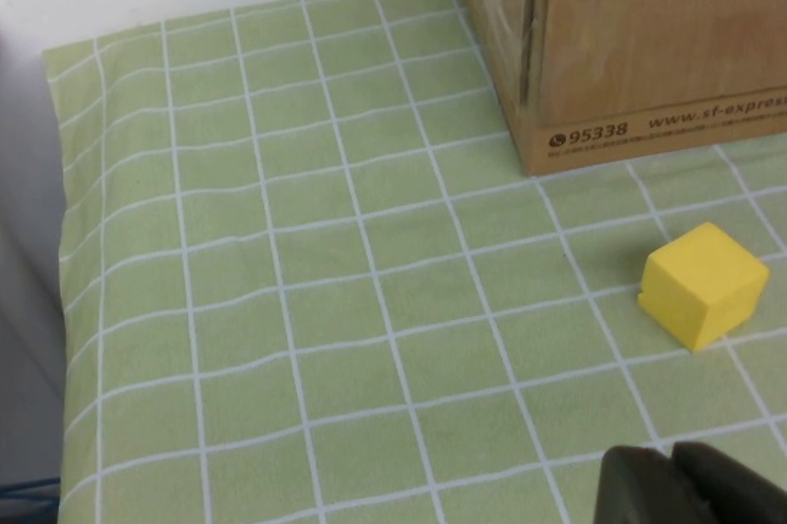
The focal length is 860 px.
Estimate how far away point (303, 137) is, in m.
0.524
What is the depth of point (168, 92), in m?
0.569
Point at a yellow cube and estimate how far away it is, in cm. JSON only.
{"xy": [701, 283], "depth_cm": 37.6}
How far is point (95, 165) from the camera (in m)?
0.553
